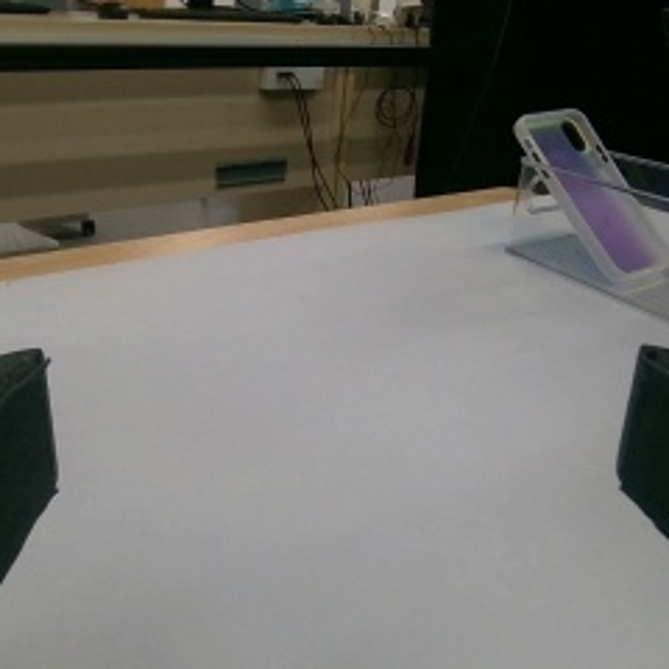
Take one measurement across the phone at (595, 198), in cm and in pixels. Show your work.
Real span ≈ 15.2 cm
Edge pixels: (541, 111), (646, 279)
Apparent span = √((646 - 541)² + (279 - 111)²) = 198 px
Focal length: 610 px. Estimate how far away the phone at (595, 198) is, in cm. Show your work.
Distance from the camera = focal length · real span / apparent span = 610 · 15.2 / 198 = 46.8 cm
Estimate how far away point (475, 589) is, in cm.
19.8
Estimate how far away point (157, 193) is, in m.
1.51
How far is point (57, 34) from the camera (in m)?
1.25
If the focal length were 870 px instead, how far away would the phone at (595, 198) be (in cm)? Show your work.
Distance from the camera = focal length · real span / apparent span = 870 · 15.2 / 198 = 66.8 cm
